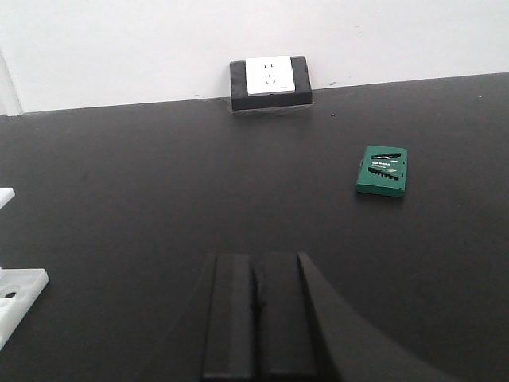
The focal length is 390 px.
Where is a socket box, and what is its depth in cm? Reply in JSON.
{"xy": [270, 79], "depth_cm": 71.6}
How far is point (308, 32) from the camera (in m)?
0.74
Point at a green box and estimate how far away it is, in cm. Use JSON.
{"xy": [382, 169], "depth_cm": 46.3}
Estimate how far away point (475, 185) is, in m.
0.44
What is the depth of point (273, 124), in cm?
64.8
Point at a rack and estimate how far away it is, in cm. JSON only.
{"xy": [21, 290], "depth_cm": 32.6}
